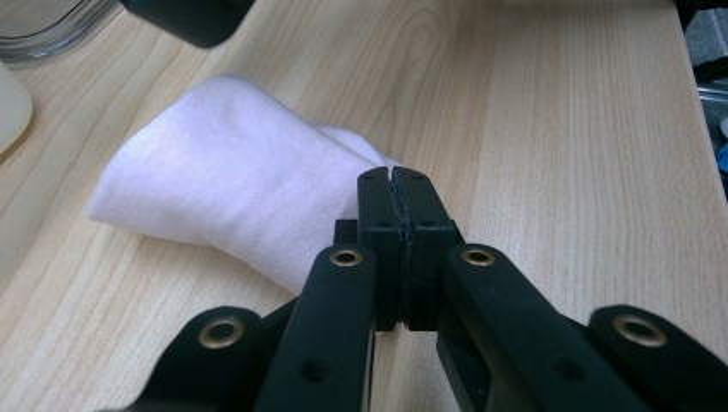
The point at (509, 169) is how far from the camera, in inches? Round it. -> It's 5 in away.
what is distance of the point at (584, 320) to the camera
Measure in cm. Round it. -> Estimated at 11 cm.
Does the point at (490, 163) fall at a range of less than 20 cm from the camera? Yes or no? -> Yes
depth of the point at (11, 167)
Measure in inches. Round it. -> It's about 6 in away.
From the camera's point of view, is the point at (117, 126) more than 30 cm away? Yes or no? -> No
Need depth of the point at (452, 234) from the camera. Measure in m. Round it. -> 0.08 m from the camera.
